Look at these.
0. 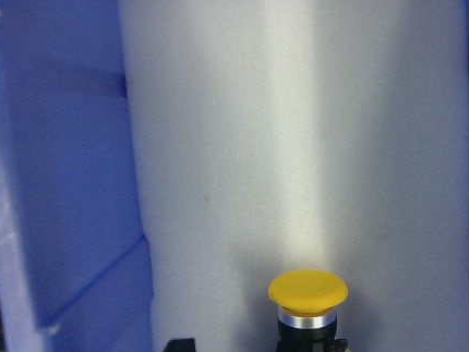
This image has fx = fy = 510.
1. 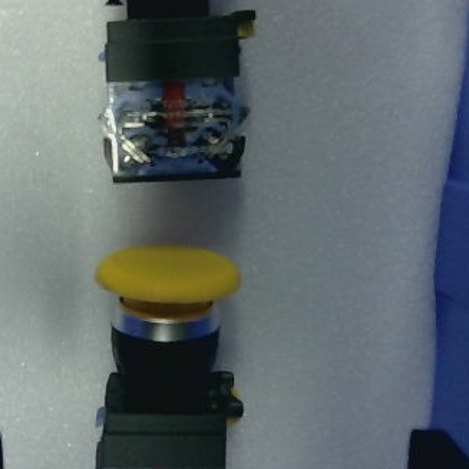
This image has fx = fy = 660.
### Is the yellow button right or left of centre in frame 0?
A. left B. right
B

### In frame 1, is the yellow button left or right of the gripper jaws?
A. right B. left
B

